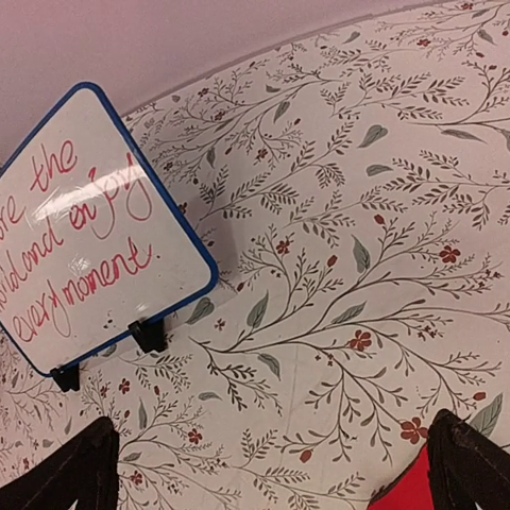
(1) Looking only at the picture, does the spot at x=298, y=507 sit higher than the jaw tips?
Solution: no
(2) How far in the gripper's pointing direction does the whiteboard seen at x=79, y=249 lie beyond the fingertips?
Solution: 21.4 centimetres
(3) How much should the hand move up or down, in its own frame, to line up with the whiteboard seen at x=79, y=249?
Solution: down: 3.8 centimetres
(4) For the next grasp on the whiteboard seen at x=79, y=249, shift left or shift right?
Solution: left
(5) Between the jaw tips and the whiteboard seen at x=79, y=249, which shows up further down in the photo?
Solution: the jaw tips
